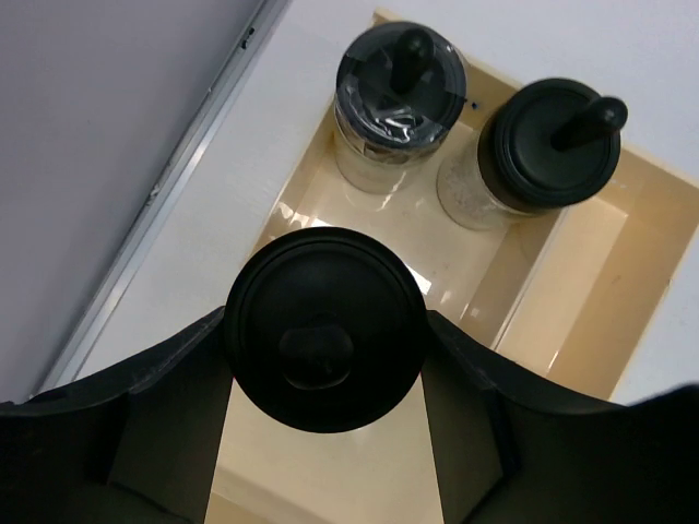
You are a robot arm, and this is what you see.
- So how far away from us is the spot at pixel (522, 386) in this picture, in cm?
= 8
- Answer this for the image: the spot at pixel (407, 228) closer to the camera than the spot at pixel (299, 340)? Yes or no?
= no
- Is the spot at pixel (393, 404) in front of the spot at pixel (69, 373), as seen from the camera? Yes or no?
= yes
